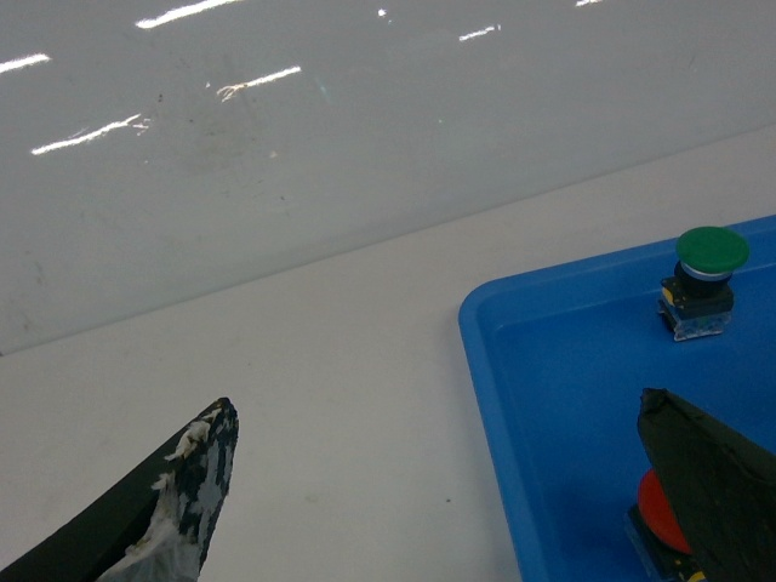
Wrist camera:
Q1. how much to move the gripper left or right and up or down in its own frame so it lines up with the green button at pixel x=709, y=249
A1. right 7.0 inches, down 2.0 inches

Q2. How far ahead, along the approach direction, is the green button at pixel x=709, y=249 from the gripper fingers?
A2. 7.6 inches

